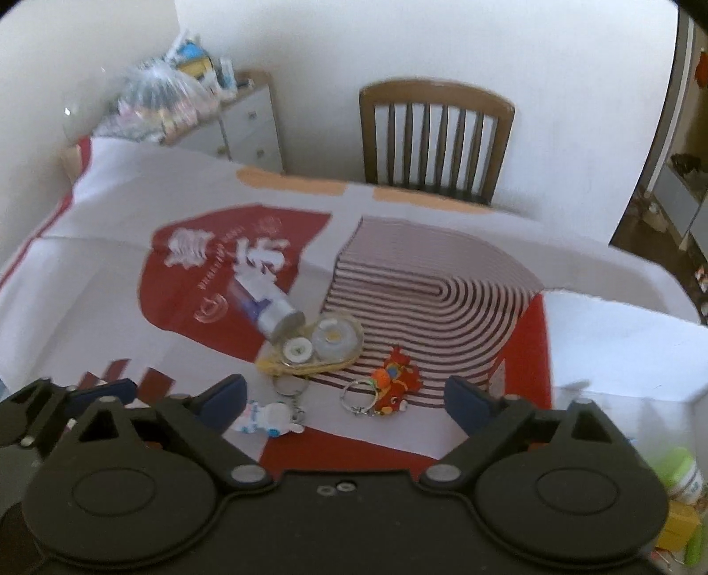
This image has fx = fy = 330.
From the camera's point of view, how much farther is point column 282, row 72 than the orange-red keychain at column 394, row 380 (millimetres)?
Answer:
624 mm
From this vantage point, how far off is the tape dispenser at column 323, row 343 (millimetres)?
Answer:
266 mm
Tell me if the red box at column 619, row 336 is nearer to the camera than 80 mm. (Y/N)
Answer:
N
